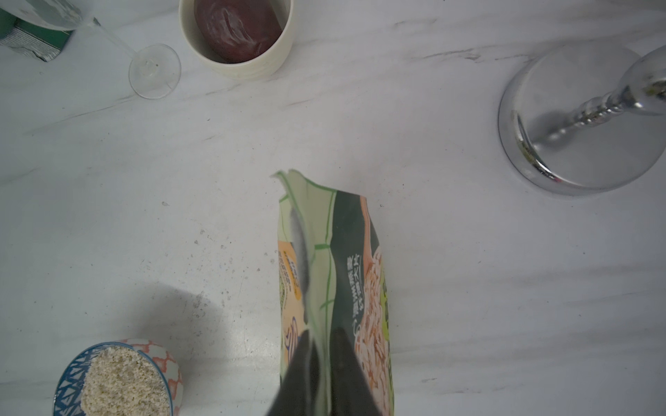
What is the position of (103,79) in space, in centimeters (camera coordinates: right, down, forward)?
(-28.0, -15.3, 29.5)

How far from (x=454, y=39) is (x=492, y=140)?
0.120 meters

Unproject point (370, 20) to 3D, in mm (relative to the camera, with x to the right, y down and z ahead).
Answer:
(55, -211, 280)

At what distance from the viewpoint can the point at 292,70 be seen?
0.281 metres

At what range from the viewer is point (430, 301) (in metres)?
0.252

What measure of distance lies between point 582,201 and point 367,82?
0.263 m

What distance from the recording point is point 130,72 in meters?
0.294

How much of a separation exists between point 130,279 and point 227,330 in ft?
0.424

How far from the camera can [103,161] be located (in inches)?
11.30

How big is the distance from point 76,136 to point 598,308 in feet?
2.049

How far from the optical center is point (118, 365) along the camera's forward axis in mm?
222

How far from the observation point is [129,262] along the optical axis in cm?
27.6

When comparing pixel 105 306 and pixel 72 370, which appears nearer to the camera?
pixel 72 370

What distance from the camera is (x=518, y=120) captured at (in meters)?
0.247

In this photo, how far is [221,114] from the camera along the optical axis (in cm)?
28.3

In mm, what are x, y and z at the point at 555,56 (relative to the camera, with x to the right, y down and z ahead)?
(244, -150, 246)

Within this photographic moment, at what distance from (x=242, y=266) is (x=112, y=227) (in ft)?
0.545

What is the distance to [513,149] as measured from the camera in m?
0.252

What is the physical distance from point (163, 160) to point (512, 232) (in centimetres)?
40.8

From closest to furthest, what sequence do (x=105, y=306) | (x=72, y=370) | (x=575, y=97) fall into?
(x=72, y=370)
(x=575, y=97)
(x=105, y=306)

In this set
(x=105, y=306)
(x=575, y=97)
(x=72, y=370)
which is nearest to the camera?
(x=72, y=370)

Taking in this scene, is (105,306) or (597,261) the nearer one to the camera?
(597,261)

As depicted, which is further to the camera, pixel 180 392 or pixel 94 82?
pixel 94 82
